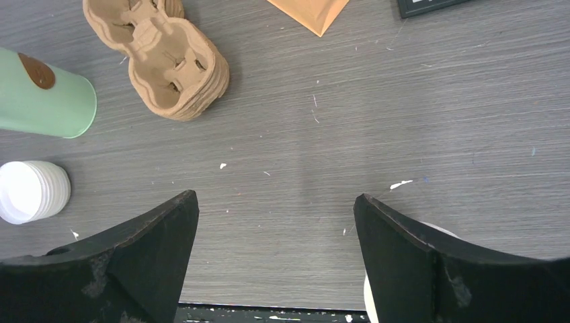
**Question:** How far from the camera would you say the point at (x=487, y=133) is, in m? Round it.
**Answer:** 0.33

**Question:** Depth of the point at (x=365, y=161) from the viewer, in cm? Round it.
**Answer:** 36

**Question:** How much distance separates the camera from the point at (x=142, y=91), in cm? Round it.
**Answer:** 35

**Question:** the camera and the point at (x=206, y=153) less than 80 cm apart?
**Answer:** Yep

